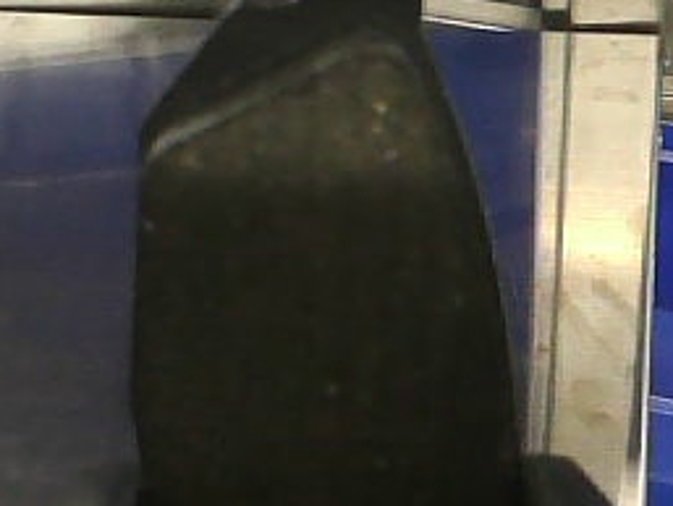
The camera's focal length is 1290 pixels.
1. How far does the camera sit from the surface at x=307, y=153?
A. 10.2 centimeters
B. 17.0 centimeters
A
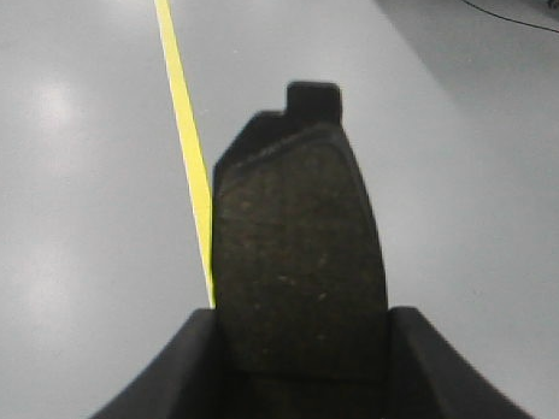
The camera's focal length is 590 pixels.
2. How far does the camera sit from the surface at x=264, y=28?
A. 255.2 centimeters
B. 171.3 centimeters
A
